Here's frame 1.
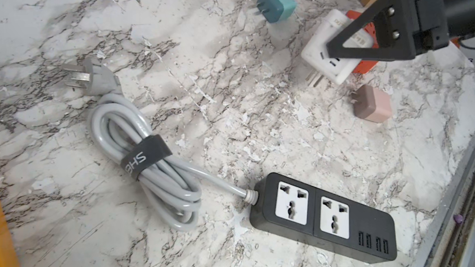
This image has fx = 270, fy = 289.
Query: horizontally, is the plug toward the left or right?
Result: Left
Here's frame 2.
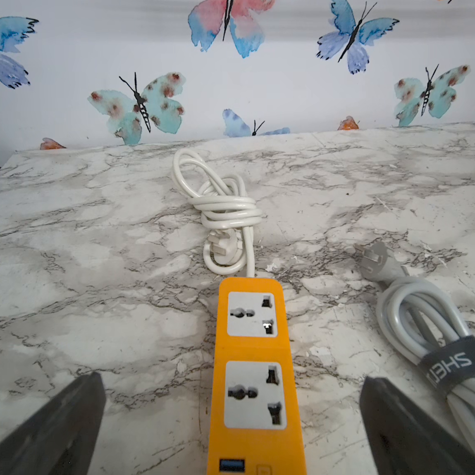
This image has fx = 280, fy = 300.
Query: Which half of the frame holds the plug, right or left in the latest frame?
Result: Right
